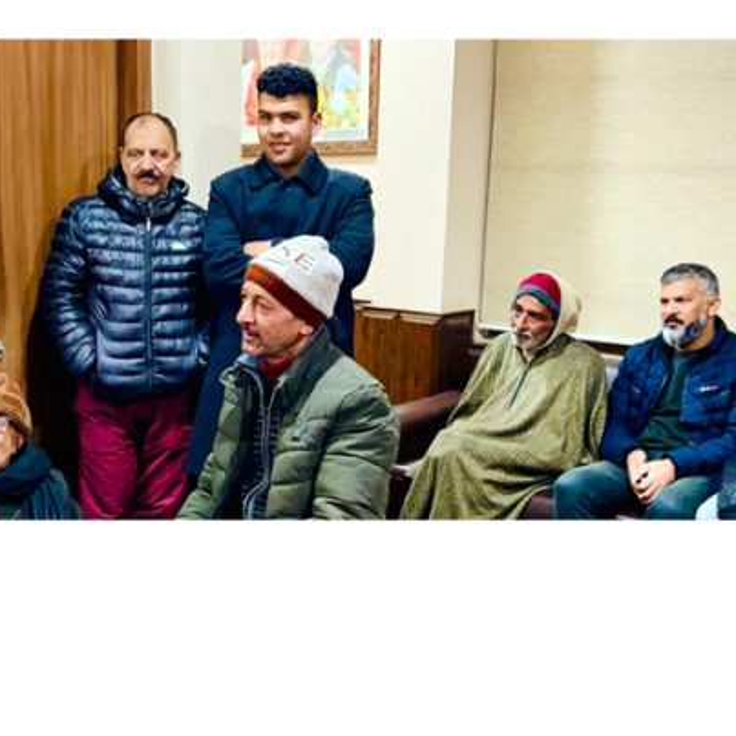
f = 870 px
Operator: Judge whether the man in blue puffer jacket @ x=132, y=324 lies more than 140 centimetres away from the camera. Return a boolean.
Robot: True
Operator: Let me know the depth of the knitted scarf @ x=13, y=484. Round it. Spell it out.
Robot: Two hundred forty-six centimetres.
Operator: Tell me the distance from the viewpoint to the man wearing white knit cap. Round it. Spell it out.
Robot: Two hundred thirty-four centimetres.
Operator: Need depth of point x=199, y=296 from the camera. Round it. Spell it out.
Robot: Two hundred forty-six centimetres.
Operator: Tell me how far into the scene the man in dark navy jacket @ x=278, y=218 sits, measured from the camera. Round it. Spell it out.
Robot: Two hundred forty-one centimetres.
